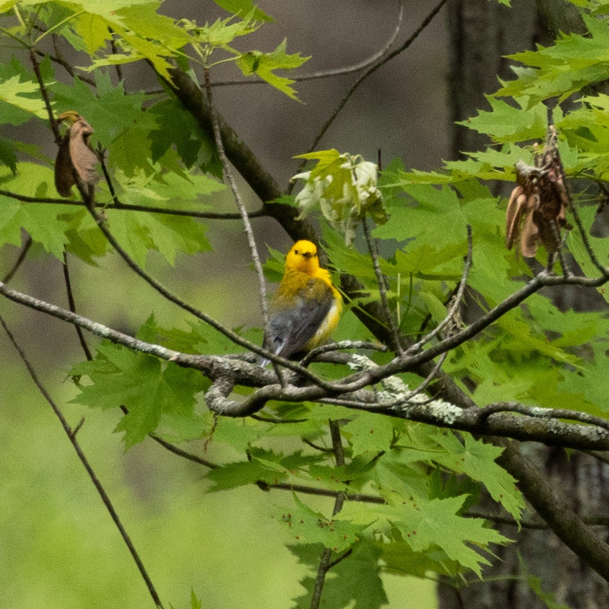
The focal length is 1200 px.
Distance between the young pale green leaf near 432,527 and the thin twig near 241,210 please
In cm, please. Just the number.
40.5
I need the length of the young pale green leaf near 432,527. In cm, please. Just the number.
16.6
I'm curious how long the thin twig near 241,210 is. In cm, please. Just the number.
27.1
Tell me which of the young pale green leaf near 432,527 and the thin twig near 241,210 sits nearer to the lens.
thin twig
